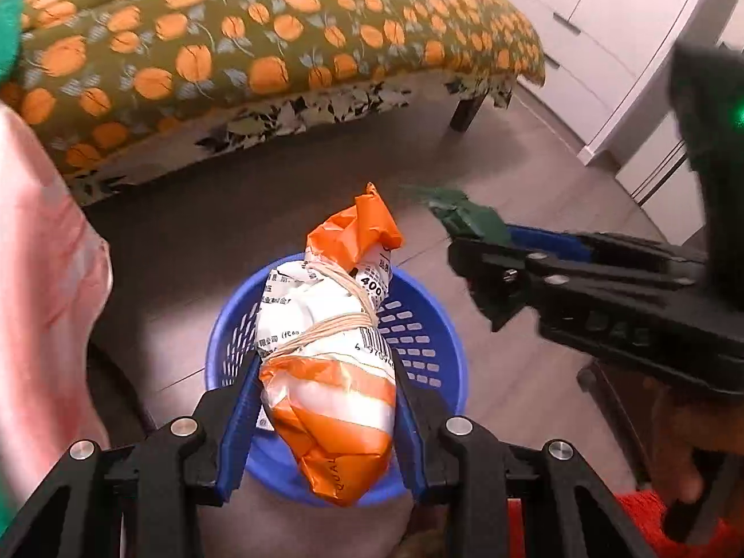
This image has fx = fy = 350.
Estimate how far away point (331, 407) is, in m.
0.09
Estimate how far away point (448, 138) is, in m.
0.98
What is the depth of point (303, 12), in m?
0.35
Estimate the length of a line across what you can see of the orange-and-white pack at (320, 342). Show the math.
Actual size ≈ 4.2 cm
Opposite edges: (256, 339), (387, 346)
Size in the image = √((387 − 256)² + (346 − 339)²) = 131 px
